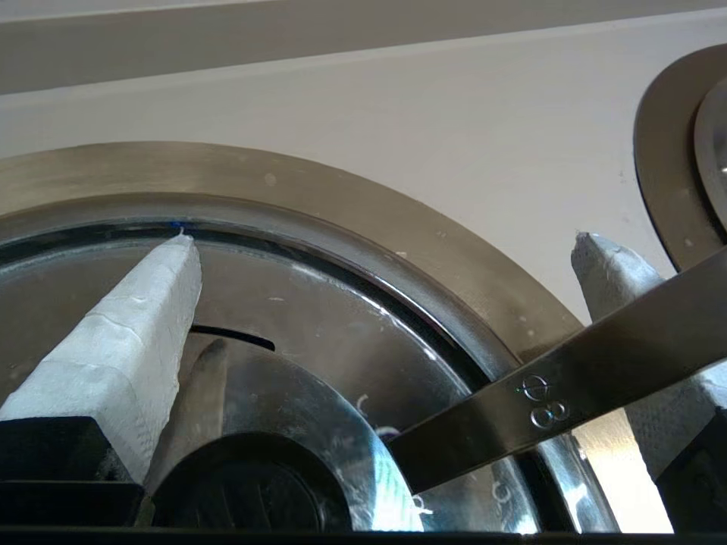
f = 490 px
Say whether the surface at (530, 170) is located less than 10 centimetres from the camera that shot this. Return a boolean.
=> False
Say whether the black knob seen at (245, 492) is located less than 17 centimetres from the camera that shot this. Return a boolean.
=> True
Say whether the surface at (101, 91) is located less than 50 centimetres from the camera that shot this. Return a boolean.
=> True
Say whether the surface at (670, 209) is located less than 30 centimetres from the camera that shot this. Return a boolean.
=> True
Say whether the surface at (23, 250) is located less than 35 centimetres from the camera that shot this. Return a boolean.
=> True
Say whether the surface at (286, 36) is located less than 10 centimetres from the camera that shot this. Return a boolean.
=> False
